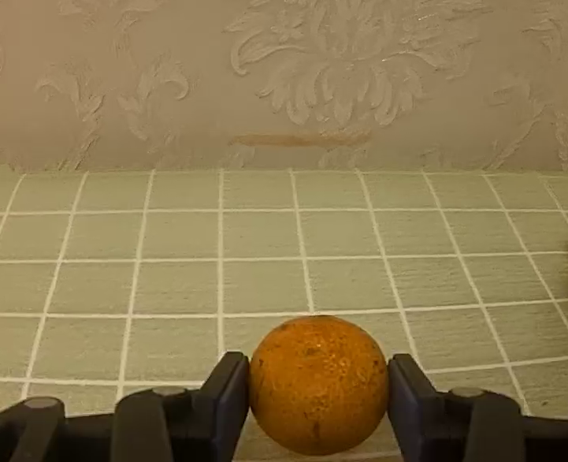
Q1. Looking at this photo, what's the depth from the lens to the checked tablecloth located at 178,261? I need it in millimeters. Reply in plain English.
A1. The checked tablecloth located at 178,261 sits 250 millimeters from the camera.

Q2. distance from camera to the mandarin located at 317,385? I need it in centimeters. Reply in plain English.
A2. From the viewpoint of this photo, the mandarin located at 317,385 is 13 centimeters away.

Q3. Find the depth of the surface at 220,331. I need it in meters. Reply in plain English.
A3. Measured from the camera, the surface at 220,331 is 0.22 meters away.

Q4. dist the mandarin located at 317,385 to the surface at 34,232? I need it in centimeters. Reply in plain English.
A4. The mandarin located at 317,385 and the surface at 34,232 sit about 19 centimeters from each other.

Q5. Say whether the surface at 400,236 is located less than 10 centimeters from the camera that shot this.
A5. no

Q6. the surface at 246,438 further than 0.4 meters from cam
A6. no

